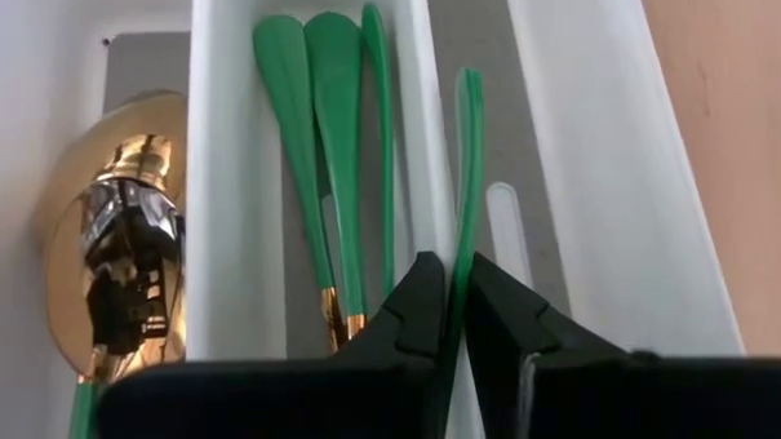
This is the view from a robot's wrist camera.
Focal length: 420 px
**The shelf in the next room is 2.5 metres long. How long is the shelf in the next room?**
The shelf in the next room is 2.5 metres long.

**How far laterally do the gripper fingers have to travel to be aligned with the point at [116, 244]? Give it in centimetres.**
Left 9.2 cm.

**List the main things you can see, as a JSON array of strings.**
["white cutlery tray", "green-handled cutlery", "shiny gold spoon", "black gripper fingers", "light wooden surface"]

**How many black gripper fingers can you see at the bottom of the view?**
There are two black gripper fingers.

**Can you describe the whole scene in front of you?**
I'm looking down at a white tray with grey-bottomed compartments holding cutlery with green handles and gold parts. My black gripper is at the bottom of the view, with a green handle upright between its fingers. A light wooden surface shows on the right.

